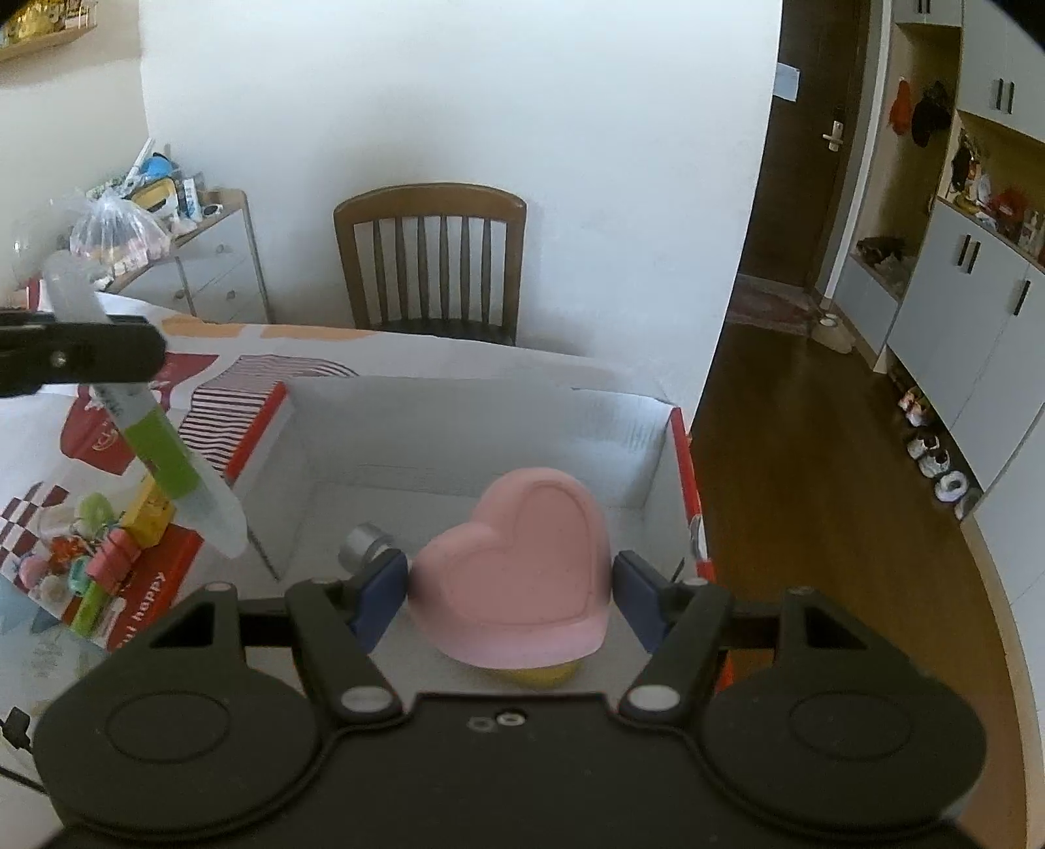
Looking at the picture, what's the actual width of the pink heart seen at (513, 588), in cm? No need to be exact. roughly 6 cm
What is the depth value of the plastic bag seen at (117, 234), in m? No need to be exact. roughly 0.70 m
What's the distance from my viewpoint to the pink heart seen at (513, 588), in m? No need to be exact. roughly 0.13 m
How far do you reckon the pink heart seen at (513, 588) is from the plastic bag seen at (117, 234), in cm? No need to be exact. roughly 113 cm
